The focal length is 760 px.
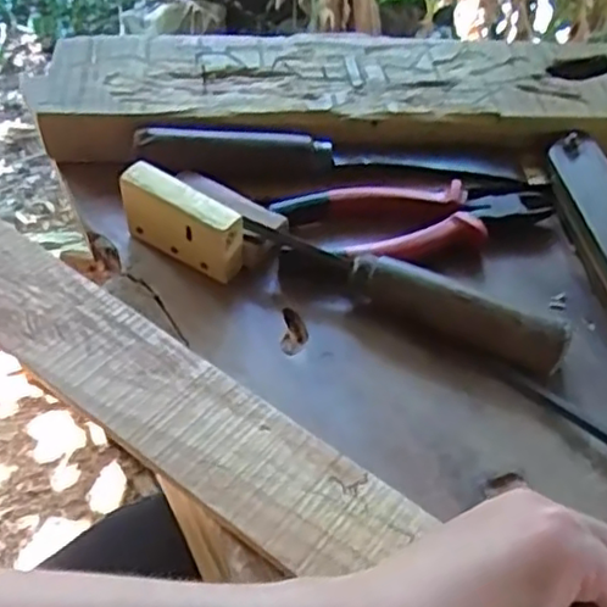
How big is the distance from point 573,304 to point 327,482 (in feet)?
0.671

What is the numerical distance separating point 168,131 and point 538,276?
258 mm

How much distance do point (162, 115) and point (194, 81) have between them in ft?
0.163

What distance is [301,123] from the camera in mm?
518

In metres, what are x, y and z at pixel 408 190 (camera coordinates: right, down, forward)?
(0.070, -0.075, 0.500)

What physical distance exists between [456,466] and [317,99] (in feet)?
0.926

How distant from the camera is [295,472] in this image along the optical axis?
0.363 meters

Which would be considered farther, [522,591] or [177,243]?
[177,243]

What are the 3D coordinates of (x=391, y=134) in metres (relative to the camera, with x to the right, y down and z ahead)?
(0.061, -0.117, 0.525)

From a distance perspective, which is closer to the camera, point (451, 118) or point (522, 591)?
point (522, 591)

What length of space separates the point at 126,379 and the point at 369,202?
0.201m

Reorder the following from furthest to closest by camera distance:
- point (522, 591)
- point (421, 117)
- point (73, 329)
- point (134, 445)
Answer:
point (421, 117) → point (73, 329) → point (134, 445) → point (522, 591)

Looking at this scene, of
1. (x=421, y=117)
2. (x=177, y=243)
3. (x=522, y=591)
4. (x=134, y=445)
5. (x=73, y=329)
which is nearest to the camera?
(x=522, y=591)

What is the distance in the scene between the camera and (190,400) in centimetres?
38.7

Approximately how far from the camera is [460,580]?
27.0cm

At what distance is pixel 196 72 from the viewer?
0.551 metres

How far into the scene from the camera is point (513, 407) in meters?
0.400

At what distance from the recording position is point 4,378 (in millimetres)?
1540

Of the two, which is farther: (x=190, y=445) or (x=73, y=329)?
(x=73, y=329)

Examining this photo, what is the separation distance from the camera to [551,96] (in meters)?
0.553

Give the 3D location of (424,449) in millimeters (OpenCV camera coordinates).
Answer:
(62, 74, 384)

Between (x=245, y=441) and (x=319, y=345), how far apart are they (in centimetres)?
8.1

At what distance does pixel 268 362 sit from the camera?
0.424 m
